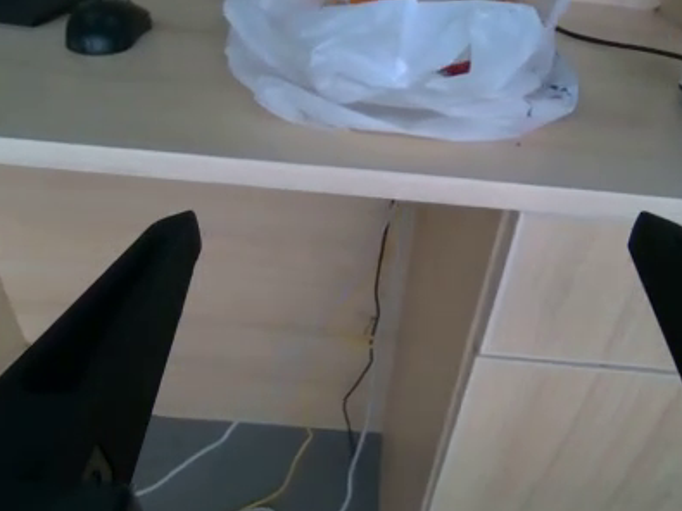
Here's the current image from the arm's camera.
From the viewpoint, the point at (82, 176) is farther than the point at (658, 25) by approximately 23.5 cm.
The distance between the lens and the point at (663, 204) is 33.2 cm.
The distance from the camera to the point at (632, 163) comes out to 36.6 cm.
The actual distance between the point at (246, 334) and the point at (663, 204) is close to 85.6 cm.
